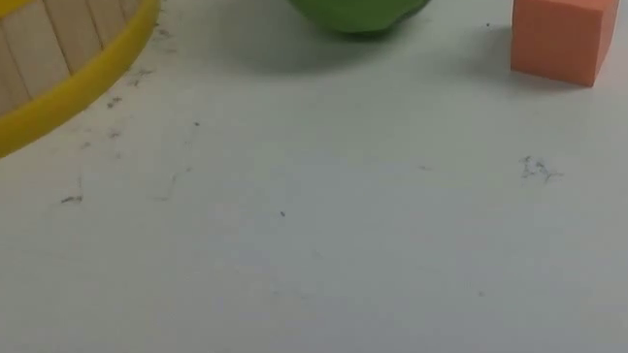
Compare the surface at (496, 8) with the surface at (304, 224): which one is closer to the camera?
=> surface at (304, 224)
Please tell me whether the surface at (139, 75) or the surface at (627, 224) is farther from the camera.
=> surface at (139, 75)
Tell me the distance between the camera and the surface at (171, 112). (Unit: cm) Digits only.
=> 36.1
